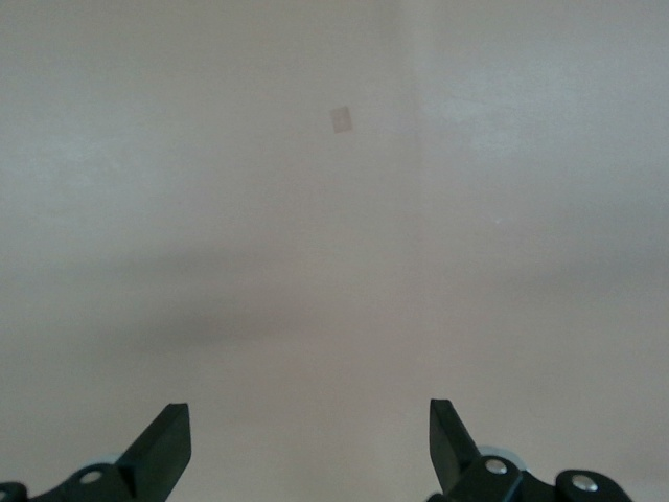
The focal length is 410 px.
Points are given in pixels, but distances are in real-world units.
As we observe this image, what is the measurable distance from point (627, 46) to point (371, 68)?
1.034ft

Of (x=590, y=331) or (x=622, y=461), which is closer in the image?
(x=590, y=331)

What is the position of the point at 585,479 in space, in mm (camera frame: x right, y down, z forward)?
(59, 53, 95)

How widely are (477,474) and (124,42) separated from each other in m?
0.575

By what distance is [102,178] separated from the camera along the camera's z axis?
0.517 metres

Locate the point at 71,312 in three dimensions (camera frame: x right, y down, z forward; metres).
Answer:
(-0.366, 0.078, 0.552)

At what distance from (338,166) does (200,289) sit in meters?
0.247

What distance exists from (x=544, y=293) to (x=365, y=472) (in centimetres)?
37.1

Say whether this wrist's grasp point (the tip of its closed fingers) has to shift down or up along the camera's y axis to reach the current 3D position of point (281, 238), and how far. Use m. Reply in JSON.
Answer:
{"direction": "up", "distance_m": 0.084}

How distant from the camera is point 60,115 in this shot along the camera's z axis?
0.501 meters

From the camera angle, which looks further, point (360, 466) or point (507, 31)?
point (360, 466)

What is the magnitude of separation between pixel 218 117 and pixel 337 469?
525 mm

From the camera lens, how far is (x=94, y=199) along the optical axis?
522 mm

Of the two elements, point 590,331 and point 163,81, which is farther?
point 590,331

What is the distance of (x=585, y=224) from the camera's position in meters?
0.537

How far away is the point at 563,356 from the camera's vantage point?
57.4 centimetres

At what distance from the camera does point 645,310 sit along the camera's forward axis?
562 millimetres

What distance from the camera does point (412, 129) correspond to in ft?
1.672

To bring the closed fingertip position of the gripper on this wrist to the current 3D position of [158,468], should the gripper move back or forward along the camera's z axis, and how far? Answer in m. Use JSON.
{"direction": "back", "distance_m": 0.041}

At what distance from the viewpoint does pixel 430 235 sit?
53.7 cm

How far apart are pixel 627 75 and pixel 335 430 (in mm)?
611

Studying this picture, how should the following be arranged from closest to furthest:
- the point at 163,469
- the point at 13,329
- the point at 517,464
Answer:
the point at 163,469
the point at 13,329
the point at 517,464

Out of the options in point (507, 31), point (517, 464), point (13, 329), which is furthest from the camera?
point (517, 464)

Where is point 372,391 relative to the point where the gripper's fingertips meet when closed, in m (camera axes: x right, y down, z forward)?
(0.060, 0.133, 0.417)

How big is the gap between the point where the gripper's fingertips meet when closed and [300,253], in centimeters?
38.3

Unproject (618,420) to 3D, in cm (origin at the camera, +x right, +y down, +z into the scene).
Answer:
(41.6, 24.5, 59.6)

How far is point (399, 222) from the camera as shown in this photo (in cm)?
53.3
